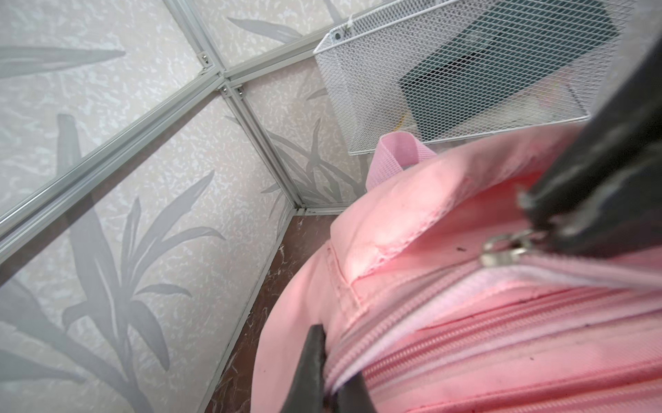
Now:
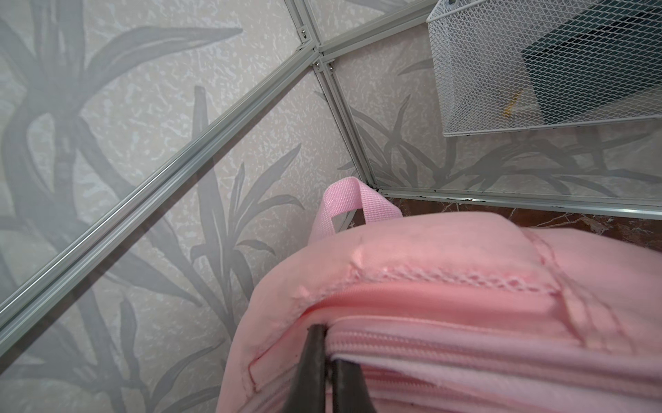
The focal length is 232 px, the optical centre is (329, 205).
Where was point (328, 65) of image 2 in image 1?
[236, 90]
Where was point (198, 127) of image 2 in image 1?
[65, 162]
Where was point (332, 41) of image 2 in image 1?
[236, 67]
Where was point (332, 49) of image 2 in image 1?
[238, 75]
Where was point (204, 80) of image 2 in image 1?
[73, 107]
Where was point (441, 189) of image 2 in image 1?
hidden
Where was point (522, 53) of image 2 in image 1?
[401, 81]
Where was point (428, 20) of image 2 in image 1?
[315, 51]
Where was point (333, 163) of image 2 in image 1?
[256, 187]
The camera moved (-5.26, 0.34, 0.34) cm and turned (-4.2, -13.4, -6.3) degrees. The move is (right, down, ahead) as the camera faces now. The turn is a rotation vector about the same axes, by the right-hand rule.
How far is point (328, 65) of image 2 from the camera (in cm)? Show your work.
In image 1: (236, 90)
Lens distortion: small, but non-square pixels can throw off triangulation
Depth by eye ≈ 53.6 cm
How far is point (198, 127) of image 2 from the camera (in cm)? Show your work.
In image 1: (65, 162)
Lens distortion: small
Without the rotation = (65, 162) rotated by (4.2, 13.4, 6.3) degrees = (167, 133)
Shift in x = 167 - 198 = -31 px
Pixels from centre = 167 - 329 = -162 px
Depth = (focal length × move right - pixels from centre × move ahead) / shift = (232 × (-5.26) - (-162) × 0.34) / (-31) = (-1220.32 - (-55.08)) / (-31) = -1165.24 / (-31) = 37.6 cm
